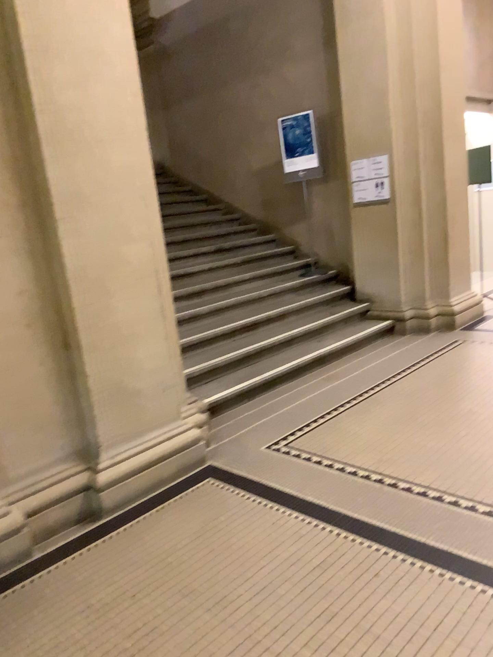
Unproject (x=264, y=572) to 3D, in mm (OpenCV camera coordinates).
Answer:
(70, 1011, 2240)

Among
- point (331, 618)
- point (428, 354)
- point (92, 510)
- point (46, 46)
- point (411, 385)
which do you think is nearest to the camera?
point (331, 618)

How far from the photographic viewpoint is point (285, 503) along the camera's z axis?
2.74m

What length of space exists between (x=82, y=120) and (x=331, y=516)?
89.1 inches

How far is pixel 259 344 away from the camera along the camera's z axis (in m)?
4.87

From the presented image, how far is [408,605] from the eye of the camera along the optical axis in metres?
1.97

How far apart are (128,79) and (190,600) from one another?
2.54 metres

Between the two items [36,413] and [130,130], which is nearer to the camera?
[36,413]

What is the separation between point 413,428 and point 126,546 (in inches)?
73.7

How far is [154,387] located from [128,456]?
408 mm

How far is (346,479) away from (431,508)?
489 mm

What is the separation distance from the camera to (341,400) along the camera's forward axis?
407cm

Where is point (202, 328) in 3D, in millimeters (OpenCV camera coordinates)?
(-409, 18, 4996)

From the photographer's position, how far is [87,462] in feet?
9.43

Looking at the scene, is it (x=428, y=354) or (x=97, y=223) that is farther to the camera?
(x=428, y=354)

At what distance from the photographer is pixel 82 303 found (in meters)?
2.75

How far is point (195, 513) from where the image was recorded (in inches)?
108

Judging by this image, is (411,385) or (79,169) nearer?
(79,169)

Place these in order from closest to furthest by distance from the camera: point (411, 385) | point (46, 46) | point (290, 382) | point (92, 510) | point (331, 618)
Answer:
point (331, 618) → point (46, 46) → point (92, 510) → point (411, 385) → point (290, 382)

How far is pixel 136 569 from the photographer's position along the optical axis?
2357 millimetres

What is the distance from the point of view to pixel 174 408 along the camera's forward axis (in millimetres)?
3262

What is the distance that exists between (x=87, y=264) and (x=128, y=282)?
257mm

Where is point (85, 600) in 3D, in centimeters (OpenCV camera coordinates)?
(-66, 111, 220)
